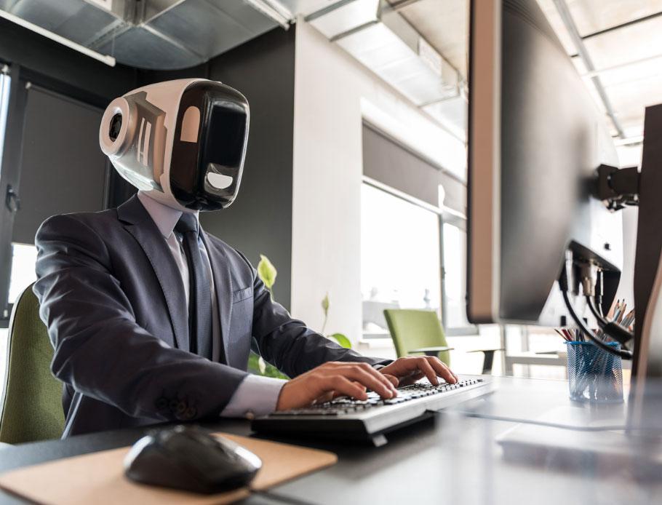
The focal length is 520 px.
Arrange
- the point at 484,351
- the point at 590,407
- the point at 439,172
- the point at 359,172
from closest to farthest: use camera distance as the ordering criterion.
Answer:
the point at 590,407, the point at 484,351, the point at 359,172, the point at 439,172

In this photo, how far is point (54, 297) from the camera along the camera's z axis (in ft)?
2.84

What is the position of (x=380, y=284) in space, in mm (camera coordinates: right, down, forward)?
(434, 280, 4574)

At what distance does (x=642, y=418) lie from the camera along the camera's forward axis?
62cm

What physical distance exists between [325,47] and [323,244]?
1444 mm

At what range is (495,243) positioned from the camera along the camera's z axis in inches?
18.6

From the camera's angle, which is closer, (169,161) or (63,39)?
(169,161)

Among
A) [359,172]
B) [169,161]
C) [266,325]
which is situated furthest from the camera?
[359,172]

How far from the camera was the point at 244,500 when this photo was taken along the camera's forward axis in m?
0.41

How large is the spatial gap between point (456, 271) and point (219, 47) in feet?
11.5

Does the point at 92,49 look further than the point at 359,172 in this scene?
No

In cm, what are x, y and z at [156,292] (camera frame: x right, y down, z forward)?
(-36, 8, 106)

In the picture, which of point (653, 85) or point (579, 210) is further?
point (653, 85)

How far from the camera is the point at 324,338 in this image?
4.07ft

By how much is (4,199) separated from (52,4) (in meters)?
1.18

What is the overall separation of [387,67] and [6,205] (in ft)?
9.35

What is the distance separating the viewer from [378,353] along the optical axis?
160 inches

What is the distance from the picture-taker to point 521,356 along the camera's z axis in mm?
2715

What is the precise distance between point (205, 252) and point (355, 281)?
2660 millimetres

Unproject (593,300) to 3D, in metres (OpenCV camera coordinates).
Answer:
(0.39, 0.07, 0.77)

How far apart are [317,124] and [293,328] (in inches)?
100

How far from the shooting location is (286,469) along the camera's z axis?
0.48 meters

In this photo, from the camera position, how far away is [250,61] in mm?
3680
